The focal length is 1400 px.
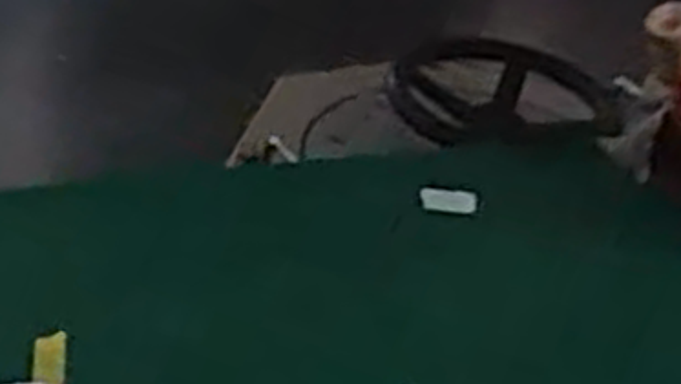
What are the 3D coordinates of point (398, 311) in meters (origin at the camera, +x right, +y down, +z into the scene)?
(0.020, 0.041, 0.483)

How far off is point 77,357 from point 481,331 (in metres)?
0.140

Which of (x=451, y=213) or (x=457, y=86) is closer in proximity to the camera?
(x=451, y=213)

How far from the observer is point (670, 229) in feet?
1.895

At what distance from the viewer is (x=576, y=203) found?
591 millimetres

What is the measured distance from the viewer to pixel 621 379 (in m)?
0.497

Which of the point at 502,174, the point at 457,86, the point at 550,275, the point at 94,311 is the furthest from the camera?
the point at 457,86

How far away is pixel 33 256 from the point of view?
0.477 meters

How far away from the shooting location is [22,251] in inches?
18.86

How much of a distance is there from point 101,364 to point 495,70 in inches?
22.56

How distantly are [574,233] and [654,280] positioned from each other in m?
0.045

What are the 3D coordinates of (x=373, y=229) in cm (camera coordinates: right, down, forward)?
(1.2, 1.4, 52.8)

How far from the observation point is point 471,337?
489 mm

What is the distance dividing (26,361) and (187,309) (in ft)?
0.180

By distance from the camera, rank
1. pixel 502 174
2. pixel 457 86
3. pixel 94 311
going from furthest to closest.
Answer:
pixel 457 86
pixel 502 174
pixel 94 311

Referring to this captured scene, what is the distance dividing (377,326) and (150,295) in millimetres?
76

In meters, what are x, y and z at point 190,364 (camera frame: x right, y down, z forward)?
(-0.047, 0.054, 0.439)

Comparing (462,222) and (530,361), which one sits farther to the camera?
(462,222)

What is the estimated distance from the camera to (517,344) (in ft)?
1.617

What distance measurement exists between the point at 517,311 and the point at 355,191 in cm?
8.8

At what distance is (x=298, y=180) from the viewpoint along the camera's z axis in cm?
55.7

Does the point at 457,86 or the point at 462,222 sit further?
the point at 457,86

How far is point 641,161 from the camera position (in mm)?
600
